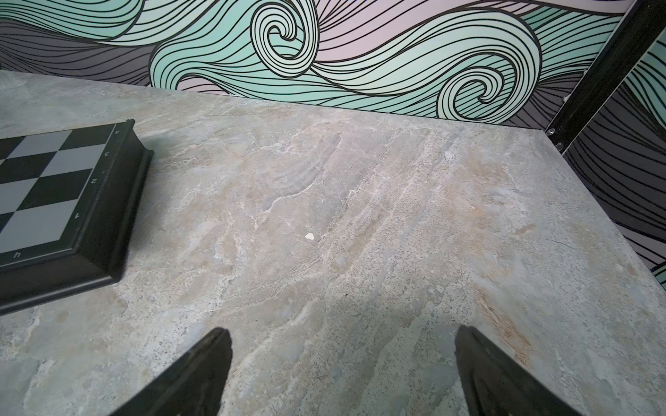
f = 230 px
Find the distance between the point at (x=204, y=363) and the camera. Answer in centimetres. about 8.2 centimetres
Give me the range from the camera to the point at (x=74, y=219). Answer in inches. about 6.8 inches
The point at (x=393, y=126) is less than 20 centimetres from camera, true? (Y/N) N
